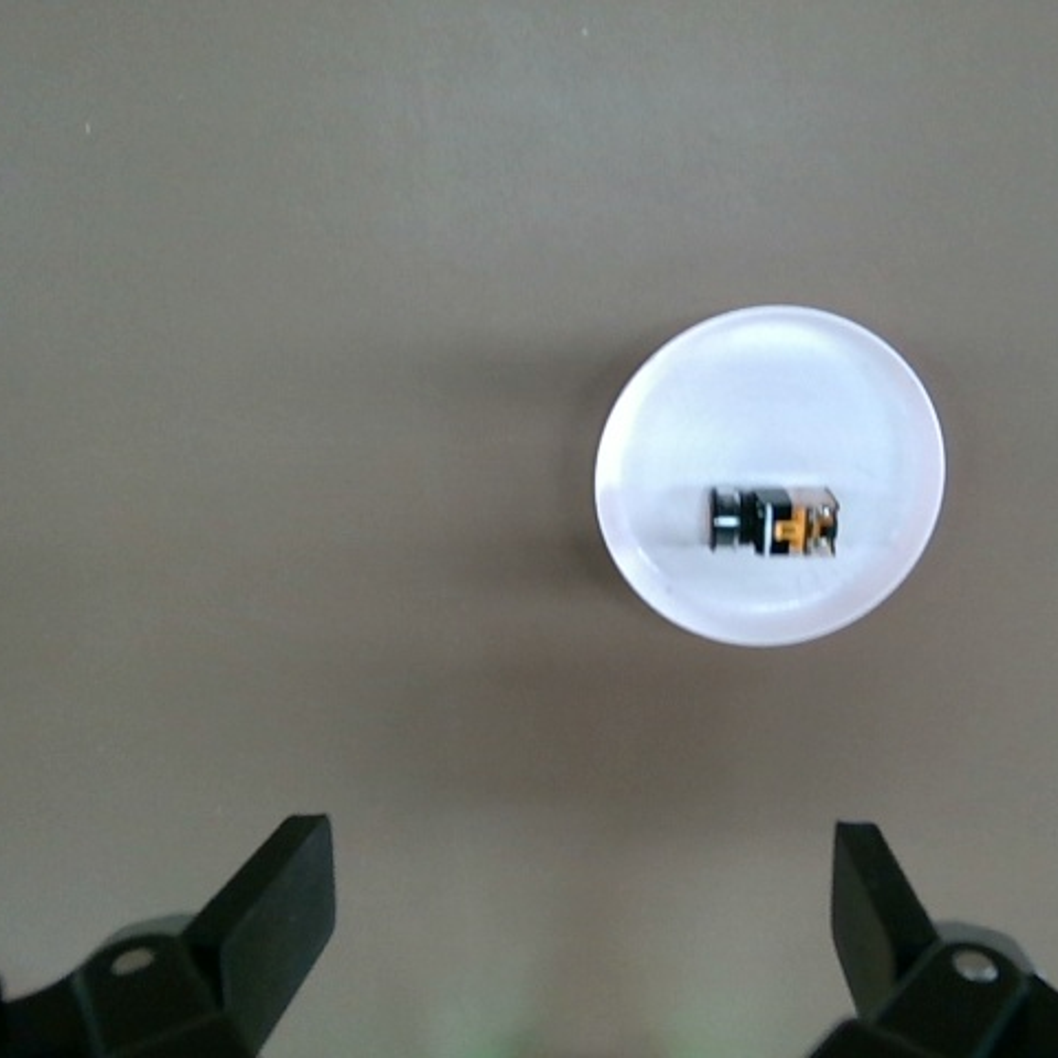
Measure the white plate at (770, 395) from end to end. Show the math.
True size: about 18.4 cm
Edge pixels: (596, 476), (942, 476)
Apparent size = 942 - 596 = 346 px
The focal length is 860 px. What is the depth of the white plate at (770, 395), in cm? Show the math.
Depth = focal length * true size / apparent size = 860 * 18.4 / 346 = 45.7 cm
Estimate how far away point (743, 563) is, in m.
0.478
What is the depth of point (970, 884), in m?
0.561
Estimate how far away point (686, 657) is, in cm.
50.2
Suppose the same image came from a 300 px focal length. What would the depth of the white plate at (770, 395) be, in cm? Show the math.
Depth = focal length * true size / apparent size = 300 * 18.4 / 346 = 16.0 cm
